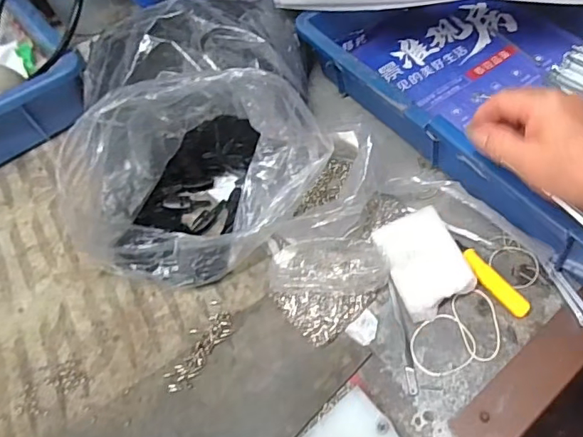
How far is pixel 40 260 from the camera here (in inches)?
20.01

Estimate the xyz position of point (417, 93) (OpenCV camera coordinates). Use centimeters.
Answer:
(14.1, -14.0, 53.3)

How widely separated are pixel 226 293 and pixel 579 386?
75.7cm

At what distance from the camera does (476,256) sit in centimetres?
40.5

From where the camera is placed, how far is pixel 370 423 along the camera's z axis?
363 mm

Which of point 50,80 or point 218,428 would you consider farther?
point 50,80

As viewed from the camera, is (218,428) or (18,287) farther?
(18,287)

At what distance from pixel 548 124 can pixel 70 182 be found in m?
0.331

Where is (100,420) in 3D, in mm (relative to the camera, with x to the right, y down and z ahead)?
(-134, 146, 417)

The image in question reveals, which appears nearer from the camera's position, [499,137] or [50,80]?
[499,137]

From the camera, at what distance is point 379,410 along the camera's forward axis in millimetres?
370

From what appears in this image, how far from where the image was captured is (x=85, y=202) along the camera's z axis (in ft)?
1.329

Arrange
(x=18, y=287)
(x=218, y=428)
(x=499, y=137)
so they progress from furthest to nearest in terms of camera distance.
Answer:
1. (x=18, y=287)
2. (x=218, y=428)
3. (x=499, y=137)

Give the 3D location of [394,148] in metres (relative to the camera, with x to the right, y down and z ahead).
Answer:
(0.110, -0.075, 0.516)

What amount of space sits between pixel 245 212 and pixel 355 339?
14.8cm

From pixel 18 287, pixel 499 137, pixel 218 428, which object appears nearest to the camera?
pixel 499 137

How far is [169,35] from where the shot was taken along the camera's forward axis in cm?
47.7

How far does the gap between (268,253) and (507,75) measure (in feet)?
1.070

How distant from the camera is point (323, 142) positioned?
0.420 meters

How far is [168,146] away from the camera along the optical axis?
494mm

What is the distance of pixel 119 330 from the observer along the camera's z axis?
45.4 cm

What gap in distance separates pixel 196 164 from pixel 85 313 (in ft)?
0.522

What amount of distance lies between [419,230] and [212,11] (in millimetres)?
288
